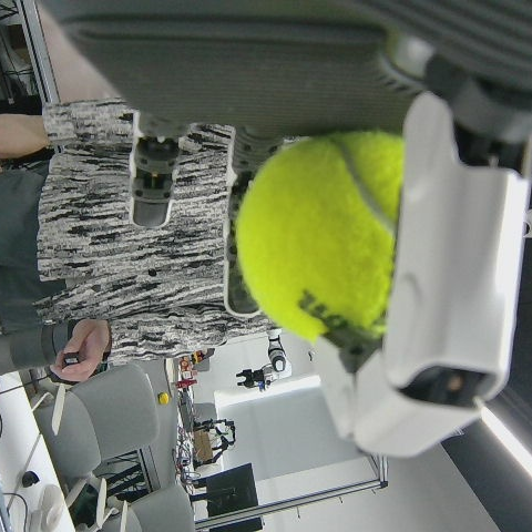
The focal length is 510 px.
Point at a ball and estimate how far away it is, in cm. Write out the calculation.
Pixel: (323, 234)
Edges: (305, 338), (325, 136)
Apparent size = √((325 − 305)² + (338 − 136)²) = 203 px
Real size ≈ 4.1 cm
Depth = focal length × real size ÷ apparent size = 510 × 4.1 ÷ 203 = 10.3 cm
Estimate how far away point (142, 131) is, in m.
0.175
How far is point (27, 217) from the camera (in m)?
1.136
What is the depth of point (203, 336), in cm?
120.6
